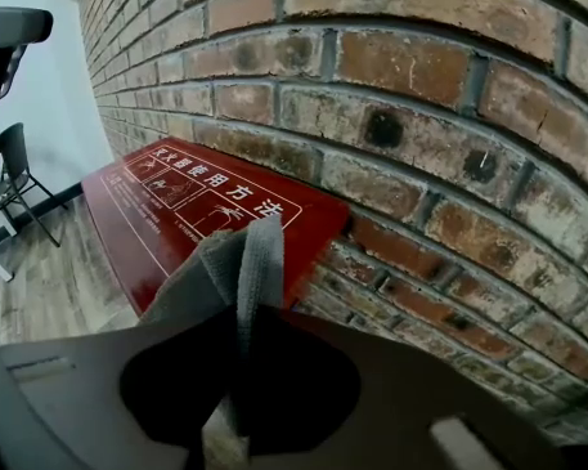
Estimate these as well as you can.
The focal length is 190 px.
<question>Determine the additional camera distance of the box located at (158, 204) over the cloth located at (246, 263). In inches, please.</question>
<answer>3 inches</answer>
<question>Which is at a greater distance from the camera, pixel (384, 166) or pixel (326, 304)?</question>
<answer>pixel (326, 304)</answer>
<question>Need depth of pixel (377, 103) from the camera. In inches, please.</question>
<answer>6 inches</answer>
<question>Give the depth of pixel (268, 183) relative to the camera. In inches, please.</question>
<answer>8 inches</answer>
